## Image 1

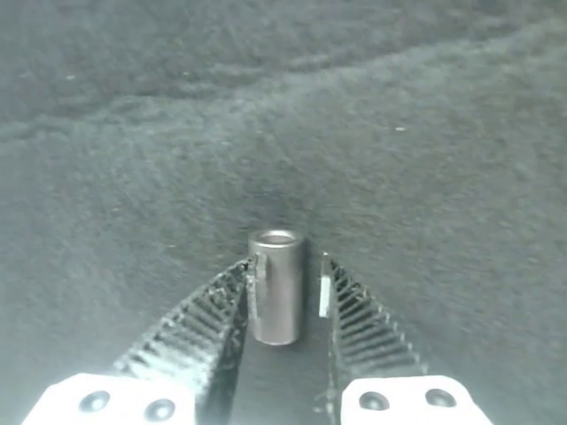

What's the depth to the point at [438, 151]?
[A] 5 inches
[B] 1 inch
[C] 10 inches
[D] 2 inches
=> A
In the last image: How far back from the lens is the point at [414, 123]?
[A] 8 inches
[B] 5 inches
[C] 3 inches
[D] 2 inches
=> B
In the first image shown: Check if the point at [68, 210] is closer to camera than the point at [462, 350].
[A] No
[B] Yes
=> A
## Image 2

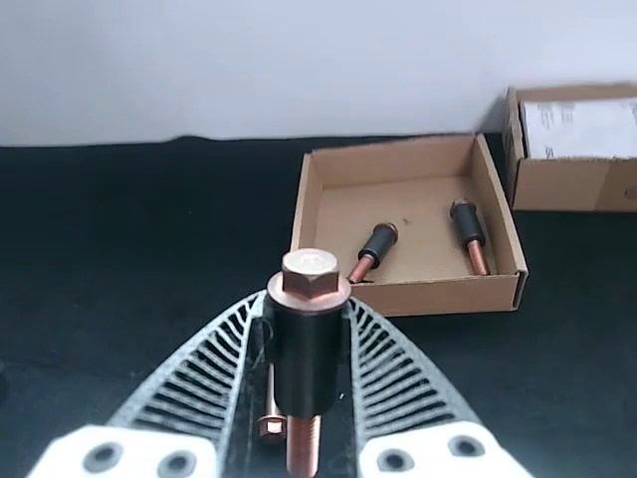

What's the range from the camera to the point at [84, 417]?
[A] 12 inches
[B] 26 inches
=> A
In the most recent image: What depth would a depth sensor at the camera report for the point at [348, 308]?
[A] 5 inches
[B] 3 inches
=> A
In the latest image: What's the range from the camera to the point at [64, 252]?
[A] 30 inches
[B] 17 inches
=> B
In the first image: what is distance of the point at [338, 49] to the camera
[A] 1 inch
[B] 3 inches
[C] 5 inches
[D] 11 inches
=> C
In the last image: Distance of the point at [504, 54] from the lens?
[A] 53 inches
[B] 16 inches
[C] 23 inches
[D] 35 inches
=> B
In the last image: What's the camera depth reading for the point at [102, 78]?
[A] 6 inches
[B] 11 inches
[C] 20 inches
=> C
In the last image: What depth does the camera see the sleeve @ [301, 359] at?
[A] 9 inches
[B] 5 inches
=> B
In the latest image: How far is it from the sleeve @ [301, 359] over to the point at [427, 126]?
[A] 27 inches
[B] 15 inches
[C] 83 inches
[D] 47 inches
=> B
